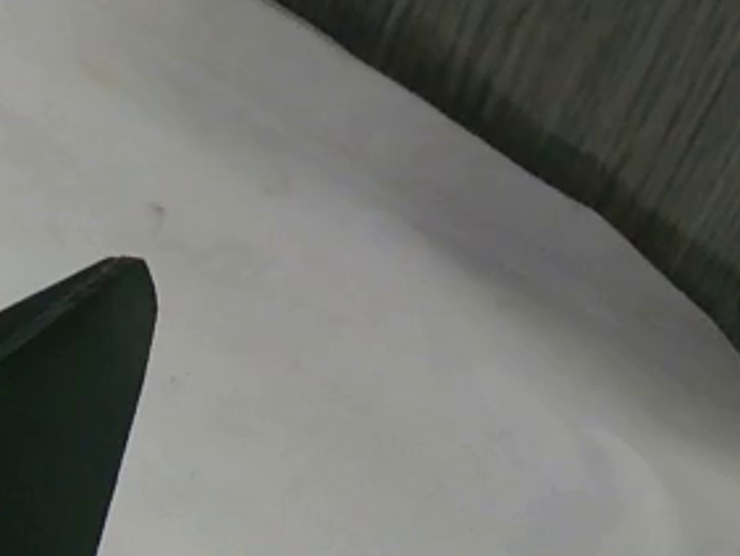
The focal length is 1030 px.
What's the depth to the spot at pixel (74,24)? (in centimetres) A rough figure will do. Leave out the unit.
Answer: 21
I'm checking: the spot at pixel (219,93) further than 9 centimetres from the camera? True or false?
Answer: true
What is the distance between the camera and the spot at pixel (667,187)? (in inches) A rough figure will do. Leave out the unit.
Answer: 8
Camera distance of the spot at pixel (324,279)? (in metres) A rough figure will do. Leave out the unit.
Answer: 0.23
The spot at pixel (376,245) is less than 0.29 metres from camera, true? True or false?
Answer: true
